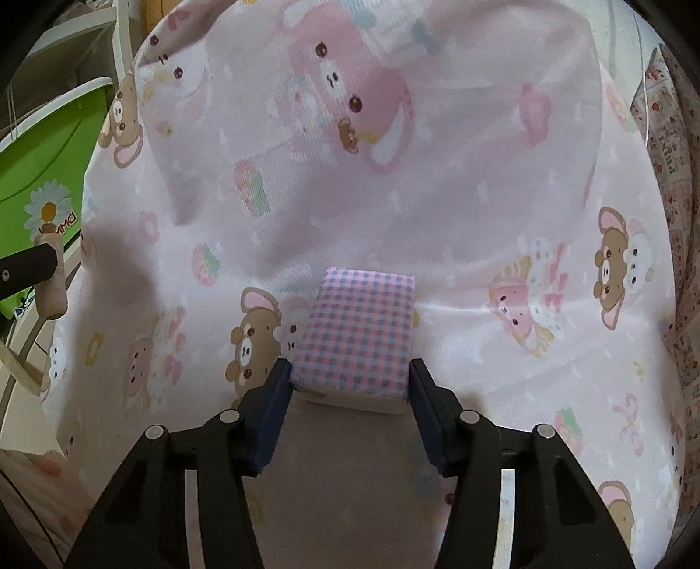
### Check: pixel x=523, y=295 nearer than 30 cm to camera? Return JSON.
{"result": true}

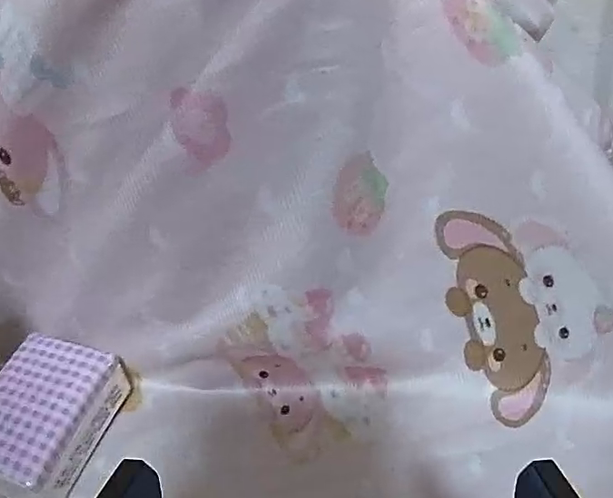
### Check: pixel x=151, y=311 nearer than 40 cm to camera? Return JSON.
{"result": true}

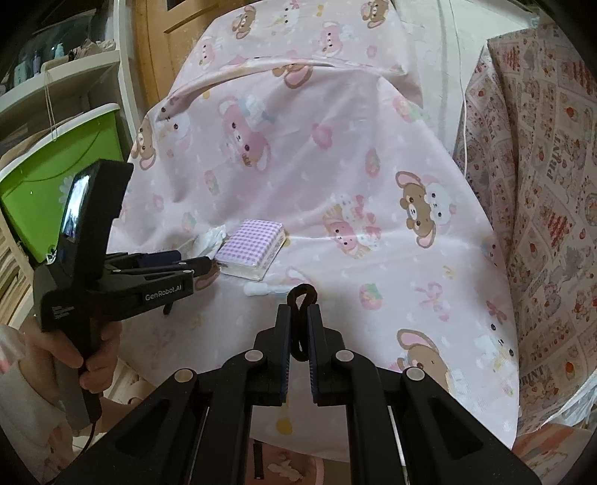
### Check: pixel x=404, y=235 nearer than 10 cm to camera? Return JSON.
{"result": false}

